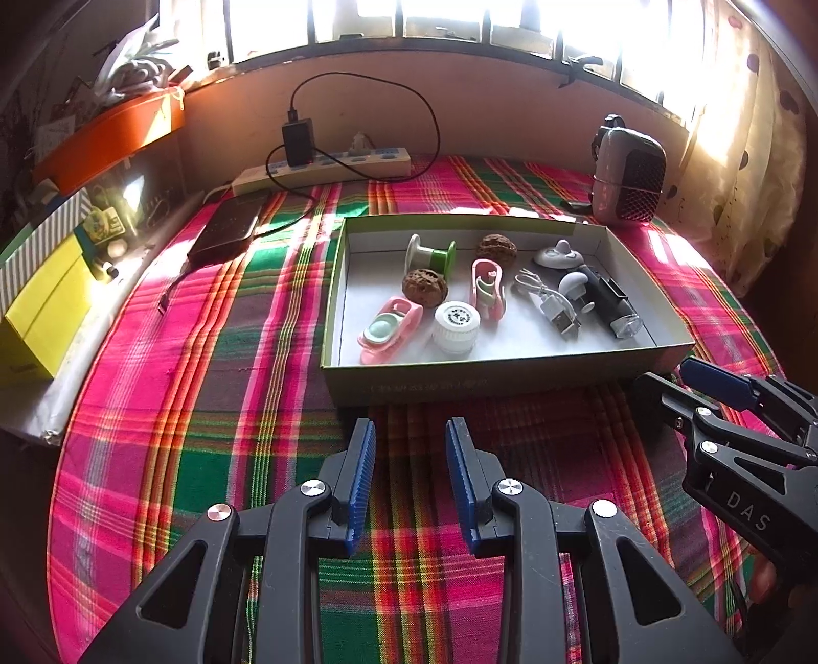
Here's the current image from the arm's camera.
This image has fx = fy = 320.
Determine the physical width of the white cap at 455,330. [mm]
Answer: 26 millimetres wide.
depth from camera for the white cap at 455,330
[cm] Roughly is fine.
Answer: Somewhere near 17 centimetres.
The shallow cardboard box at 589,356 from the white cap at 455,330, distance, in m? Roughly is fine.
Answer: 0.07 metres or so.
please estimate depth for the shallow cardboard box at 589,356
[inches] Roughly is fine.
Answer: About 6 inches from the camera.
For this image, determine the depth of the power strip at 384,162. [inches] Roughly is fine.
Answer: Somewhere near 14 inches.
